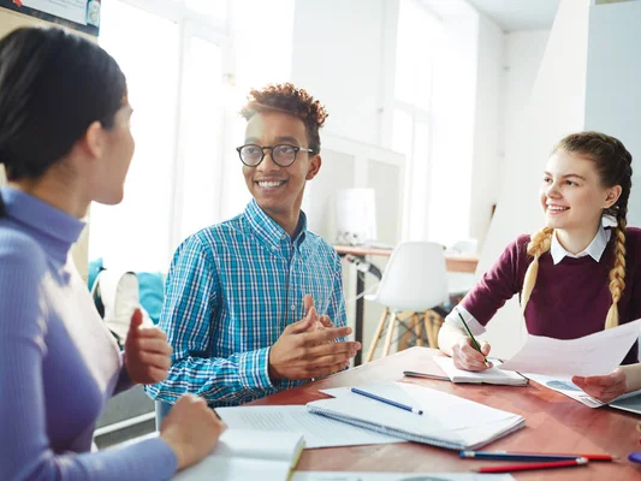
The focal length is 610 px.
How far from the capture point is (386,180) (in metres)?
5.26

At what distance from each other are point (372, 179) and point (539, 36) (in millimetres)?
4624

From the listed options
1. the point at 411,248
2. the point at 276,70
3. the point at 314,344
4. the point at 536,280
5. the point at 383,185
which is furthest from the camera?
the point at 383,185

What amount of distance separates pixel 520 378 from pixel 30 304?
1.00 meters

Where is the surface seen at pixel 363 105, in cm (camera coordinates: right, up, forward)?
(39, 121, 543)

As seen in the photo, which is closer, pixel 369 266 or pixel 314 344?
pixel 314 344

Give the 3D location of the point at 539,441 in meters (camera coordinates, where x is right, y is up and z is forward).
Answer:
(0.33, -0.30, 0.91)

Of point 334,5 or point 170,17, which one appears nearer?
point 170,17

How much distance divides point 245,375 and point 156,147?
3.07m

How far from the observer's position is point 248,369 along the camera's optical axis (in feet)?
3.78

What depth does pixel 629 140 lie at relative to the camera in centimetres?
210

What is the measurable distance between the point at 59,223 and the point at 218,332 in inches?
26.0

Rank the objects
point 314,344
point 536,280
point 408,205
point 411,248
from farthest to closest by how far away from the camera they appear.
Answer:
point 408,205, point 411,248, point 536,280, point 314,344

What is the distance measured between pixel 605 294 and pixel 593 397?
50cm

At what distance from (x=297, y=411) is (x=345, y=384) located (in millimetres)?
221

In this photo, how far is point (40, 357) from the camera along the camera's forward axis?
2.02 ft

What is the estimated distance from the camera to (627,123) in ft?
6.92

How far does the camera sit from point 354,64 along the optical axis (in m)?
5.22

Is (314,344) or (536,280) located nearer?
(314,344)

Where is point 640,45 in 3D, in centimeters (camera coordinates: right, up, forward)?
(111, 68, 210)

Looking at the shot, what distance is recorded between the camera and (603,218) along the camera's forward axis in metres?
1.65

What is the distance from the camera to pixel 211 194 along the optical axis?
4435 mm

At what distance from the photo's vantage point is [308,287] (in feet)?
4.92
